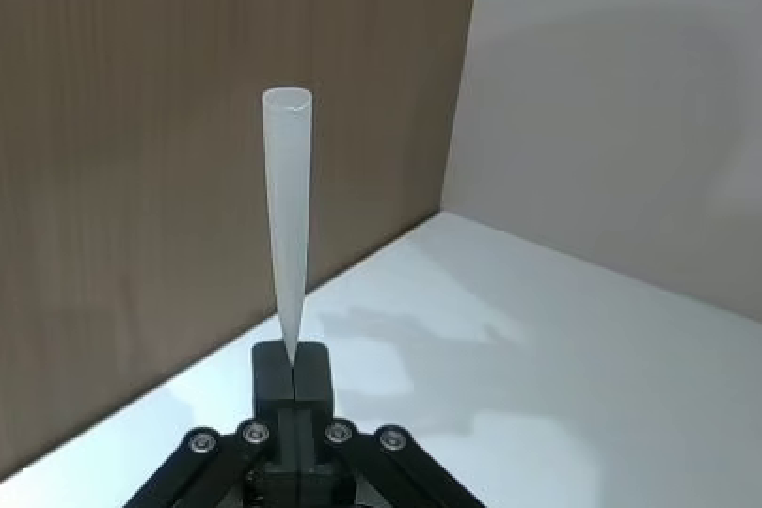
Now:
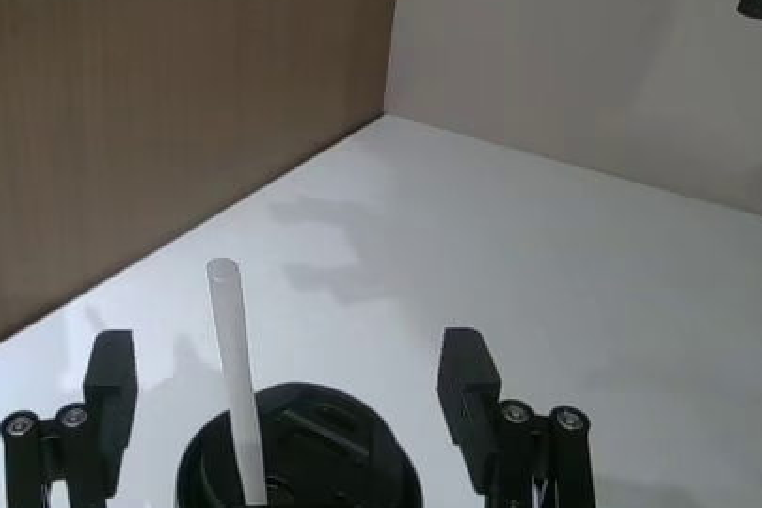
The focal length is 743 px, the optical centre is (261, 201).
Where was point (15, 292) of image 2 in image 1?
[63, 404]
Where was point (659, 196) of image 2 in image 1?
[728, 321]
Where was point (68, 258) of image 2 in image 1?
[117, 369]
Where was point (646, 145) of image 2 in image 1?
[715, 267]
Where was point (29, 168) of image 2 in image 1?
[84, 287]
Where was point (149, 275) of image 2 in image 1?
[196, 386]
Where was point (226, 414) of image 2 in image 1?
out of view
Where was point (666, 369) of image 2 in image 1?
out of view
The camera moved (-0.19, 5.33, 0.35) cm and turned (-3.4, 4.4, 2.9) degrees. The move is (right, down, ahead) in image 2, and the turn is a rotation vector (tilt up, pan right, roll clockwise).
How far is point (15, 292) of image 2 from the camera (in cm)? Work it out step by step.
In image 1: (63, 404)
Lens distortion: small
Corrected for the turn = (63, 404) rotated by (3.4, -4.4, -2.9) degrees = (14, 373)
Shift in y = 373 - 292 = 81 px
Pixels from centre = 373 - 201 = 172 px
Depth = (focal length * move down - pixels from centre * move ahead) / shift = (743 * 5.33 - 172 * 0.35) / 81 = (3960.19 - 60.2) / 81 = 3899.99 / 81 = 48.1 cm
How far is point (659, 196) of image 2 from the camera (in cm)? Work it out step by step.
In image 1: (728, 321)
Lens distortion: small
Corrected for the turn = (728, 321) rotated by (3.4, -4.4, -2.9) degrees = (653, 251)
Shift in y = 251 - 196 = 55 px
Pixels from centre = 251 - 201 = 50 px
Depth = (focal length * move down - pixels from centre * move ahead) / shift = (743 * 5.33 - 50 * 0.35) / 55 = (3960.19 - 17.5) / 55 = 3942.69 / 55 = 71.7 cm
